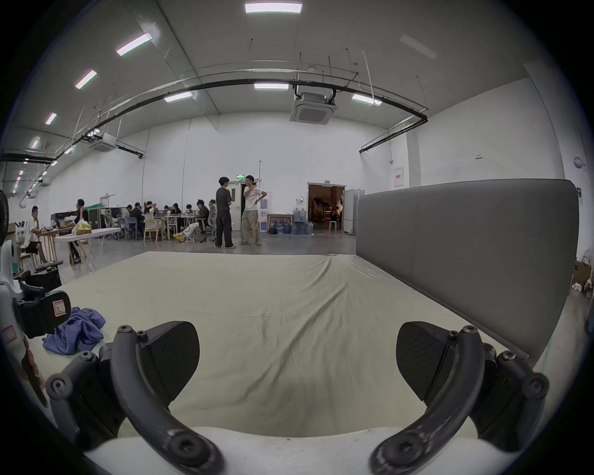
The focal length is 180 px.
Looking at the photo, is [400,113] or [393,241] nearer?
[393,241]

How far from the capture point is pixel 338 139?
22.682 feet

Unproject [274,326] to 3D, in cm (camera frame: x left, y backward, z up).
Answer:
(7.0, -50.9, -28.0)

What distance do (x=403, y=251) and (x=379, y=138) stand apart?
8.718m

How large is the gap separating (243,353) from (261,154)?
745.2cm

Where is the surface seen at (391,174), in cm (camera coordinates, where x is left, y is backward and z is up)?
(-458.9, -739.6, 303.8)

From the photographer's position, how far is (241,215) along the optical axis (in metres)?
6.972

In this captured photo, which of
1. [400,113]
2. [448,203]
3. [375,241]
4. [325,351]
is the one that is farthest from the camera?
[400,113]

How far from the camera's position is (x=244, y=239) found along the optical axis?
4418 mm

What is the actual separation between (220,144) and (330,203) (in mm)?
5631

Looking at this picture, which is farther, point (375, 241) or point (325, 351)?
point (375, 241)

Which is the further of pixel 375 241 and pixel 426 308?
pixel 375 241

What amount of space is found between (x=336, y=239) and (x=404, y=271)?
16.587 feet

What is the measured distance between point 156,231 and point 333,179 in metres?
6.965

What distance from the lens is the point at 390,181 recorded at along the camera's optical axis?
7.434 metres

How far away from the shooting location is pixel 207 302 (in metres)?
0.609

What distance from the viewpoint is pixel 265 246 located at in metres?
4.563

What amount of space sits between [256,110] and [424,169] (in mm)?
7712

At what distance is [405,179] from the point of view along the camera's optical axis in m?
6.423

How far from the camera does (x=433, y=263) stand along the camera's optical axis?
611 millimetres

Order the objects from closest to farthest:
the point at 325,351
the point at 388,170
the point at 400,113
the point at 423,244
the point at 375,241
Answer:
the point at 325,351 < the point at 423,244 < the point at 375,241 < the point at 400,113 < the point at 388,170

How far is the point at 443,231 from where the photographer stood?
55.5 centimetres

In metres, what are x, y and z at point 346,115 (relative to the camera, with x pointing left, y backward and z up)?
(-2.233, -6.410, 5.454)
